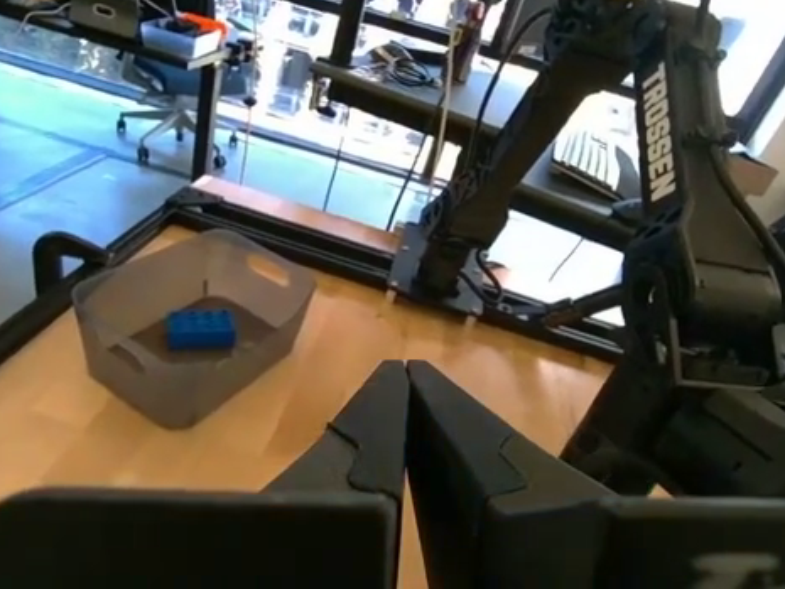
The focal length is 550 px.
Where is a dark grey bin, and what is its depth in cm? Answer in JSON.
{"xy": [211, 270], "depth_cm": 63.0}
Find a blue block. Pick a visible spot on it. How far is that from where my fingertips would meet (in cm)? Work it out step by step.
Where the fingertips would meet: pixel (405, 386), depth: about 11.0 cm
Blue block: pixel (198, 328), depth: about 55.1 cm
Ahead = object depth - fingertip depth = 55.1 - 11.0 = 44.1 cm
Right of the fingertips: about -16.8 cm
Down from the fingertips: about 1.9 cm
Total distance = sqrt(ahead^2 + right^2 + down^2) = sqrt(44.1^2 + (-16.8)^2 + 1.9^2) = 47.2 cm
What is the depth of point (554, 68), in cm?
45.7
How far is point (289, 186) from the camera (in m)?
3.068
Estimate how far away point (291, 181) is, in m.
3.143
